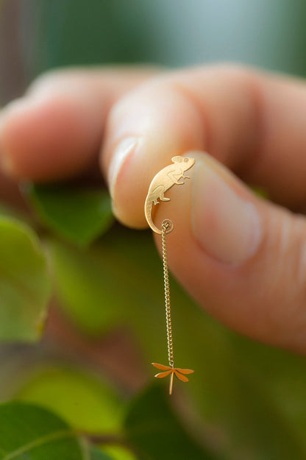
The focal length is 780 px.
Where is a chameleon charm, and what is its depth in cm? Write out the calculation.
Location: (165, 185)
Edge pixels: (146, 220), (183, 157)
Size in pixels = sqrt((183 - 146)**2 + (220 - 157)**2) = 73 px
Real size ~ 1.0 cm
Depth = focal length * real size / size in pixels = 780 * 1.0 / 73 = 10.7 cm
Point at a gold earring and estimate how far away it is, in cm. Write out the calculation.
Location: (166, 227)
Edge pixels: (171, 392), (173, 158)
Size in pixels = sqrt((173 - 171)**2 + (392 - 158)**2) = 234 px
Real size ~ 3.2 cm
Depth = focal length * real size / size in pixels = 780 * 3.2 / 234 = 10.7 cm
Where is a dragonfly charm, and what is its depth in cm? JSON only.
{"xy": [172, 373], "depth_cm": 10.7}
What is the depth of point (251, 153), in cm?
16.3
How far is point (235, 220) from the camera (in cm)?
11.8
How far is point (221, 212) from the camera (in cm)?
11.7
